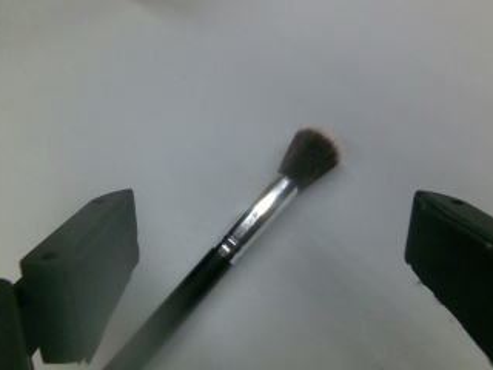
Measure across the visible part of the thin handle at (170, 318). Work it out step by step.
Actual size ≈ 1.1 cm
Opposite edges: (159, 308), (179, 325)
Apparent size = √((179 − 159)² + (325 − 308)²) = 26 px
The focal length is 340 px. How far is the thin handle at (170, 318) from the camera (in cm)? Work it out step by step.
Distance = focal length × actual size / apparent size = 340 × 1.1 / 26 = 14.4 cm
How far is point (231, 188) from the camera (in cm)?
16.7
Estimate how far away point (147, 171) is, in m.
0.175
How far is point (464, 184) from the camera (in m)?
0.157
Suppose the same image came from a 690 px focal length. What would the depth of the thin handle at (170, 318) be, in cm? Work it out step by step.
Distance = focal length × actual size / apparent size = 690 × 1.1 / 26 = 29.2 cm
